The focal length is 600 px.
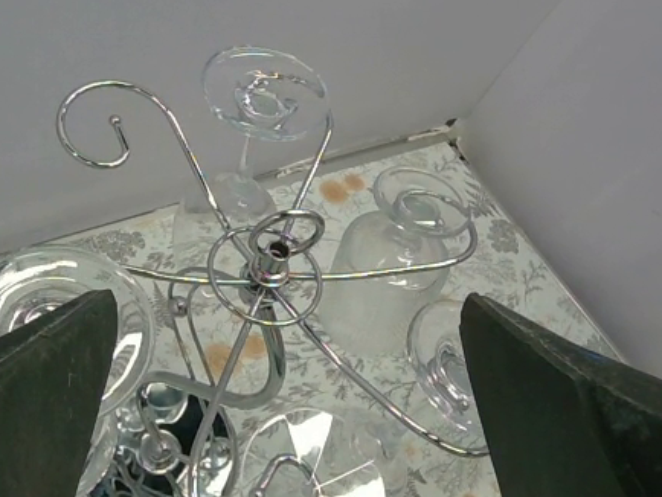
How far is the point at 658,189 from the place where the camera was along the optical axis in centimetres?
76.4

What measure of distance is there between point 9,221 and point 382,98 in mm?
473

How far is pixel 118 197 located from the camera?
62.8 cm

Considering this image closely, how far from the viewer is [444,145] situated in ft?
3.074

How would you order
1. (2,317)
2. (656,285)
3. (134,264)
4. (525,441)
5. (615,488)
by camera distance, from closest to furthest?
1. (615,488)
2. (525,441)
3. (2,317)
4. (134,264)
5. (656,285)

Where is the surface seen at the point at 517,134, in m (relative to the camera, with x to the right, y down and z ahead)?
(0.284, -0.174, 0.924)

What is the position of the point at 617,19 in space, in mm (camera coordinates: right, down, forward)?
(361, -290, 765)

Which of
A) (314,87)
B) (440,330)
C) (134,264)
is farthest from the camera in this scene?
(134,264)

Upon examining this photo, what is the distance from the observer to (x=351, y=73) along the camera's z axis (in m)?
0.696

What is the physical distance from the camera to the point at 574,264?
2.899 ft

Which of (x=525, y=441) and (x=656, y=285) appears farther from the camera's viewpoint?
(x=656, y=285)

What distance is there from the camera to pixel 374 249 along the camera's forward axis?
350 millimetres

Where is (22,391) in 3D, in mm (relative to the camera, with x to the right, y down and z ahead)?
(-51, 24, 96)

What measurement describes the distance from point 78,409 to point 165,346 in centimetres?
47.9

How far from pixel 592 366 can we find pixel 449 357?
0.599ft

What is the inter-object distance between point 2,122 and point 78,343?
415 mm

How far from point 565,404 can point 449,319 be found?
0.188 meters

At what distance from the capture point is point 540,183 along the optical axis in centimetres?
90.5

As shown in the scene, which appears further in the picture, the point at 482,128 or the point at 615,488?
the point at 482,128

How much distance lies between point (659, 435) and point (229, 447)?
50.6 centimetres

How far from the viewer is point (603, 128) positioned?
80.6 cm

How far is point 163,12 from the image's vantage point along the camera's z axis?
0.464 meters

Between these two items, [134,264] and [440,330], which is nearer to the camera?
[440,330]
